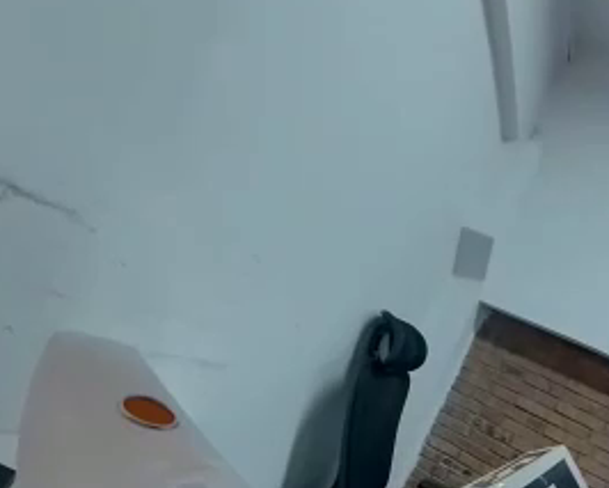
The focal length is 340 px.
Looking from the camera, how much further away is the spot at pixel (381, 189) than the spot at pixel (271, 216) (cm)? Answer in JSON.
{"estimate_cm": 22.7}

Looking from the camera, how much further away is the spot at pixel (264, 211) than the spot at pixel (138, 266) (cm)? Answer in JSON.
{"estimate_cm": 14.1}

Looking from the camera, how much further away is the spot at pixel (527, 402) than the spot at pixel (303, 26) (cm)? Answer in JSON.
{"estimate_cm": 63.8}

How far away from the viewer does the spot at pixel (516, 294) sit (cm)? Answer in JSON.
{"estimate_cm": 130.5}

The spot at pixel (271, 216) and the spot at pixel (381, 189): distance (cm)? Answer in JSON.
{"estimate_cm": 34.5}

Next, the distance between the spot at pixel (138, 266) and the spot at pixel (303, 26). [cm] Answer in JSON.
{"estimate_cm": 44.7}

